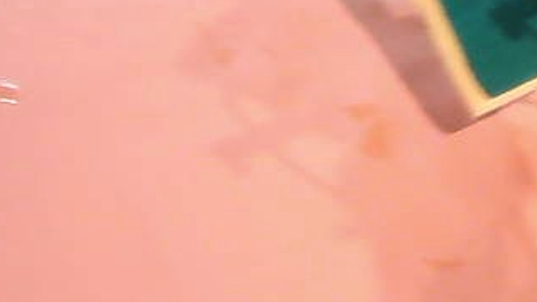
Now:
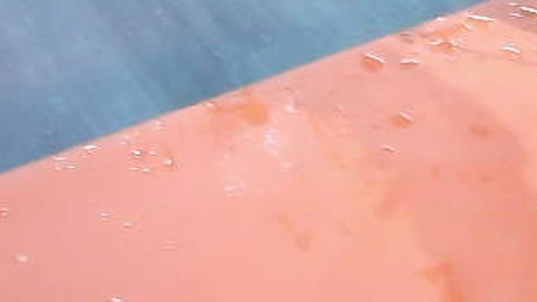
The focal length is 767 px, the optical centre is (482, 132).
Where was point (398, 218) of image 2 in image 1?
[328, 50]
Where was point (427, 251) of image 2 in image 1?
[354, 89]
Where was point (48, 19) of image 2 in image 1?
out of view
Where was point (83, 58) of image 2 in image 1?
out of view
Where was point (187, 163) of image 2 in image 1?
out of view
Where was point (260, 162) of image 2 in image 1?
out of view
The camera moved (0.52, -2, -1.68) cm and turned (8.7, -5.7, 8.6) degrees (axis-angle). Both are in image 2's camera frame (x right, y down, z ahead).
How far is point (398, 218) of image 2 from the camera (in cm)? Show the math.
Match in image 1: (328, 50)
Lens distortion: small
Without the rotation = (328, 50) rotated by (-8.7, 5.7, -8.6) degrees = (405, 185)
Parallax in y = 185 - 218 = -33 px
Pixels from centre = 185 - 132 = 53 px
Depth = (focal length * move down - pixels from centre * move ahead) / parallax = (767 * (-2) - 53 * (-1.68)) / (-33) = (-1534 - (-89.04)) / (-33) = -1444.96 / (-33) = 43.8 cm
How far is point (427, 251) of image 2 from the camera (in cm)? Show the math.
Match in image 1: (354, 89)
Lens distortion: small
Without the rotation = (354, 89) rotated by (-8.7, 5.7, -8.6) degrees = (435, 219)
Parallax in y = 219 - 251 = -32 px
Pixels from centre = 219 - 132 = 87 px
Depth = (focal length * move down - pixels from centre * move ahead) / parallax = (767 * (-2) - 87 * (-1.68)) / (-32) = (-1534 - (-146.16)) / (-32) = -1387.84 / (-32) = 43.4 cm
